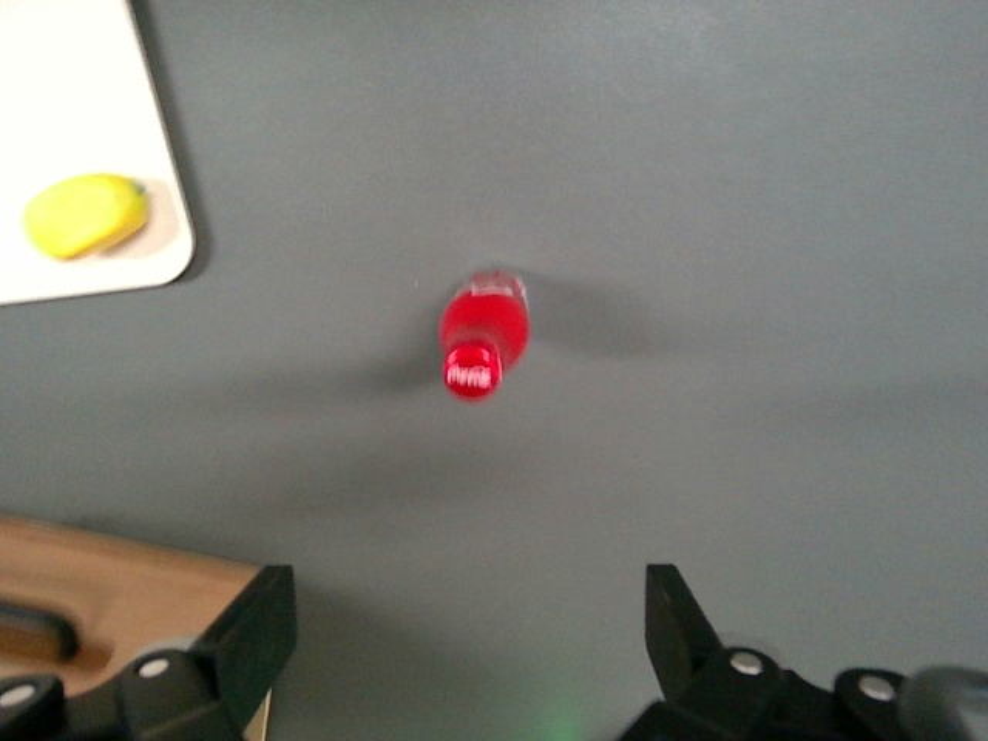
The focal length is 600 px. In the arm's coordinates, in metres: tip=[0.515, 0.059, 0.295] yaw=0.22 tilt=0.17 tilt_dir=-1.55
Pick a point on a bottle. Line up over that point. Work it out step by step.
Bottle: at (482, 335)
Going straight down, the gripper lands at: (502, 327)
Gap right in the image ≈ -0.004 m
Gap up in the image ≈ 0.029 m
Image right, in the arm's axes = (cos(yaw), sin(yaw)) = (cos(0.22), sin(0.22)) = (0.976, 0.218)
Image up, in the arm's axes = (-sin(yaw), cos(yaw)) = (-0.218, 0.976)
Move = gap right × image right + gap up × image up = -0.004 × (0.976, 0.218) + 0.029 × (-0.218, 0.976) = (-0.010, 0.027) m
Goal = tip + move = (0.515, 0.059) + (-0.010, 0.027) = (0.505, 0.086) m
Distance to move = √((-0.010)² + 0.027²) = 0.029 m
Already lined up (within 0.02 m)? 0.029 ≥ 0.02, so no
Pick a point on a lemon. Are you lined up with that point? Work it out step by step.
Lemon: at (85, 216)
Going straight down, the gripper lands at: (502, 327)
Gap right in the image ≈ -0.276 m
Gap up in the image ≈ 0.086 m
Image right, in the arm's axes = (cos(yaw), sin(yaw)) = (cos(0.22), sin(0.22)) = (0.976, 0.218)
Image up, in the arm's axes = (-sin(yaw), cos(yaw)) = (-0.218, 0.976)
Move = gap right × image right + gap up × image up = -0.276 × (0.976, 0.218) + 0.086 × (-0.218, 0.976) = (-0.288, 0.024) m
Goal = tip + move = (0.515, 0.059) + (-0.288, 0.024) = (0.227, 0.083) m
Distance to move = √((-0.288)² + 0.024²) = 0.289 m
Lined up (within 0.02 m)? 0.289 ≥ 0.02, so no
